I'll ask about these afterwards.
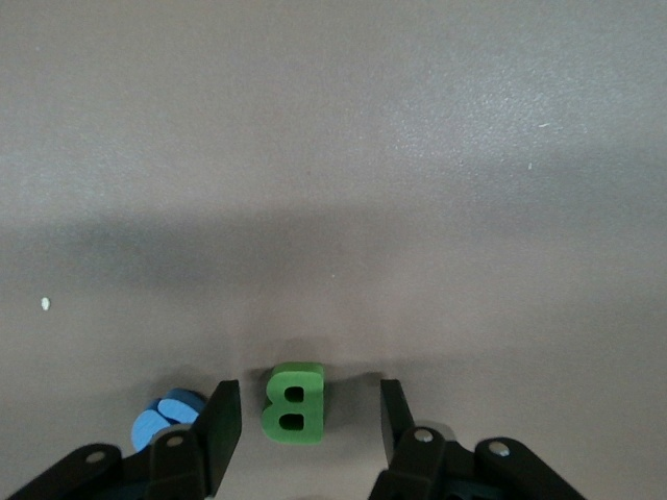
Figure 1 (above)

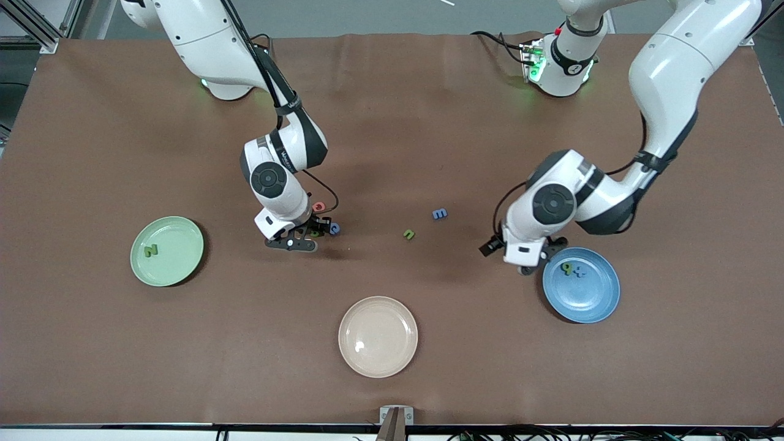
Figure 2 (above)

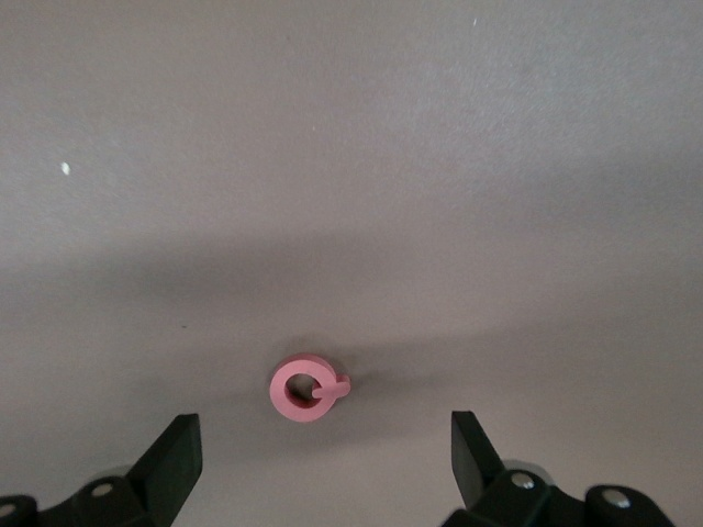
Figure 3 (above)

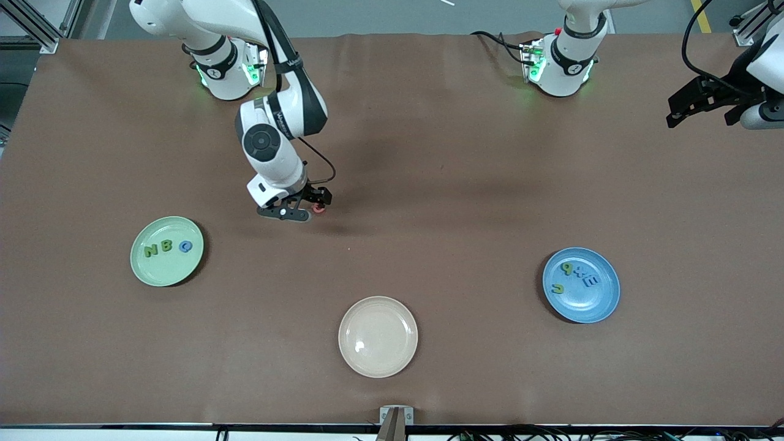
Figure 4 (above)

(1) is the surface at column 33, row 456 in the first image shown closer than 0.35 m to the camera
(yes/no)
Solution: Yes
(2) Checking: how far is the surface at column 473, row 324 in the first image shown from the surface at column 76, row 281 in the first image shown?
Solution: ~0.16 m
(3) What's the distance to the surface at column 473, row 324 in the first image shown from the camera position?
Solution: ~0.16 m
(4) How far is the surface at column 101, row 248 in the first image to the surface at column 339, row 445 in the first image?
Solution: ~0.12 m
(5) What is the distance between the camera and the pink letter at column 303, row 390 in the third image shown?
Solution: ~0.21 m
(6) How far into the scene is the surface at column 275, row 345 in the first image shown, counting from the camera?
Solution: ~0.16 m
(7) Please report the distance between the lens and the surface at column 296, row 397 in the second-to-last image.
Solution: ~0.21 m
